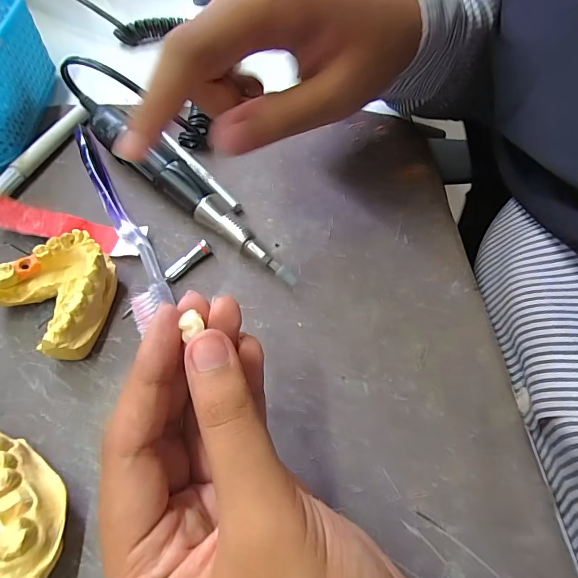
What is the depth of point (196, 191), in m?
0.229
